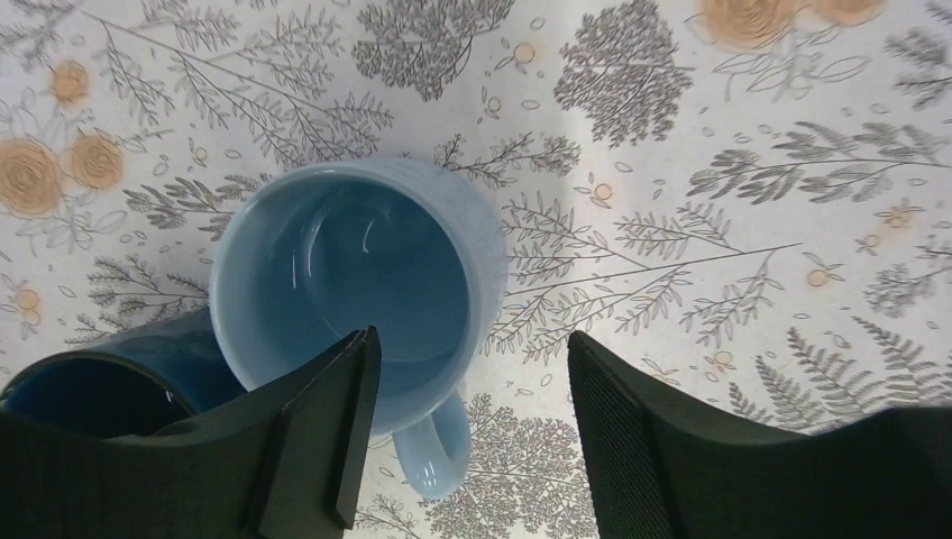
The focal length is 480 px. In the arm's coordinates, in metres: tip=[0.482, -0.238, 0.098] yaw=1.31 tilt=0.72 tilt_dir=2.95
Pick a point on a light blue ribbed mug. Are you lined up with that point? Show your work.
Light blue ribbed mug: at (362, 246)
Going straight down, the gripper lands at: (472, 331)
Error right in the picture ≈ -0.060 m
Error up in the picture ≈ 0.019 m
Picture right, in the arm's axes = (cos(yaw), sin(yaw)) = (cos(1.31), sin(1.31)) = (0.258, 0.966)
Picture up, in the arm's axes = (-sin(yaw), cos(yaw)) = (-0.966, 0.258)
Move = error right × picture right + error up × picture up = -0.060 × (0.258, 0.966) + 0.019 × (-0.966, 0.258) = (-0.034, -0.053) m
New position = tip + move = (0.482, -0.238) + (-0.034, -0.053) = (0.448, -0.291) m
Distance to move = √((-0.034)² + (-0.053)²) = 0.063 m
Lined up (within 0.02 m)? 0.063 ≥ 0.02, so no
